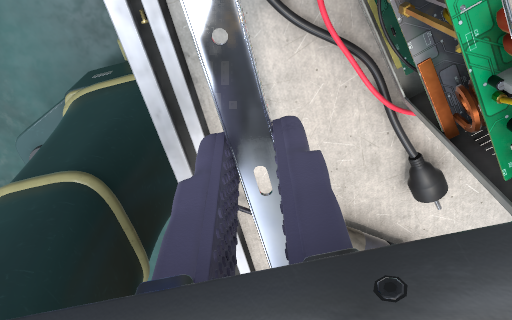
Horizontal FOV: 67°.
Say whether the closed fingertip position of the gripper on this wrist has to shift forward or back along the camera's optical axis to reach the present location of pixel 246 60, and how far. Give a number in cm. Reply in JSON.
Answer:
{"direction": "back", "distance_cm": 2.5}

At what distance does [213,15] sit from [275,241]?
0.319ft

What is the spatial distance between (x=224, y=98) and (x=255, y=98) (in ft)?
0.035

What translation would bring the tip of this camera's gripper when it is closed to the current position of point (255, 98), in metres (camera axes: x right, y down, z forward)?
(0.000, -0.016, -0.017)

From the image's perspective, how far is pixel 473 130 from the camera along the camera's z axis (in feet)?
0.835

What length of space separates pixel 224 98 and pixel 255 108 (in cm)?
1.1

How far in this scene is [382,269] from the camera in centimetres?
6.0

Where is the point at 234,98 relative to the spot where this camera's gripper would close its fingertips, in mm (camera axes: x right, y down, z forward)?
(-7, -16, -18)

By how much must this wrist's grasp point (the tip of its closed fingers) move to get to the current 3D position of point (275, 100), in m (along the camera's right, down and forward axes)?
(0.019, -0.052, 0.220)

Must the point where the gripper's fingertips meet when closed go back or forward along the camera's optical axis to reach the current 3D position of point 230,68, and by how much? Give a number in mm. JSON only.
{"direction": "back", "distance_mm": 23}

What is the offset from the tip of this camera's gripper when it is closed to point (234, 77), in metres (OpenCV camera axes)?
(-0.007, -0.023, -0.022)

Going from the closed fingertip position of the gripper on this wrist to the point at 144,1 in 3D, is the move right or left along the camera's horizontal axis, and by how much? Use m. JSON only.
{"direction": "left", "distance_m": 0.091}

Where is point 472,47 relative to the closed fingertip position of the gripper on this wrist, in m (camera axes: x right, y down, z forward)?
(0.098, -0.046, 0.023)

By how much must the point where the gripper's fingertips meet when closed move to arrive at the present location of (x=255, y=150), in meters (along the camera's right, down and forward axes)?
(0.000, 0.002, -0.006)

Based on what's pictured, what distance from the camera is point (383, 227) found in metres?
0.458

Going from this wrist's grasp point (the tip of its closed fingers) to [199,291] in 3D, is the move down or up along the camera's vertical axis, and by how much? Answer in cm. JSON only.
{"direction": "down", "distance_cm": 2.7}

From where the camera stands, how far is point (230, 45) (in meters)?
0.125

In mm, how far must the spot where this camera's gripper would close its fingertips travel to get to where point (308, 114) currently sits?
237

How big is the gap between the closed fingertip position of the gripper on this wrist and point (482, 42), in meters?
0.115

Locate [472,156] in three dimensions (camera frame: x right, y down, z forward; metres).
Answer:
(0.148, -0.002, 0.265)
